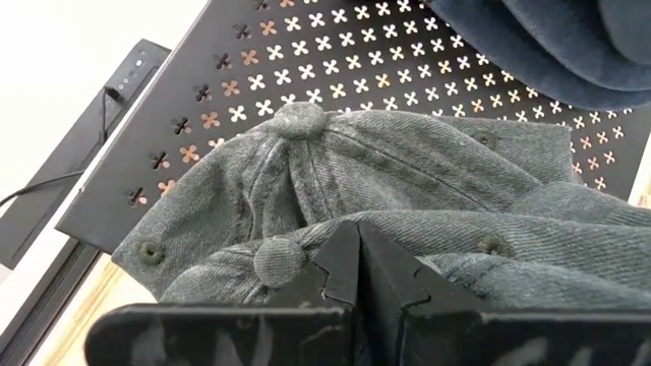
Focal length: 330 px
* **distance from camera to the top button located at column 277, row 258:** 10 centimetres
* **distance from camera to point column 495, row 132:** 13 centimetres
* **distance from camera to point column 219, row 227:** 12 centimetres
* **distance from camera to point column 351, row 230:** 10 centimetres
